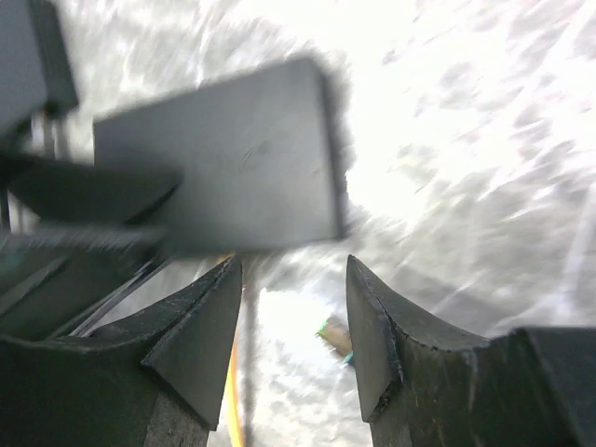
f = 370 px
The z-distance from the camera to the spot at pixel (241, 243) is 201 millimeters.
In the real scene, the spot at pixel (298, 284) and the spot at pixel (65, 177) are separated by 140 millimeters, point to point.
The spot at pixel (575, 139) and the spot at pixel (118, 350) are 201 millimeters apart.
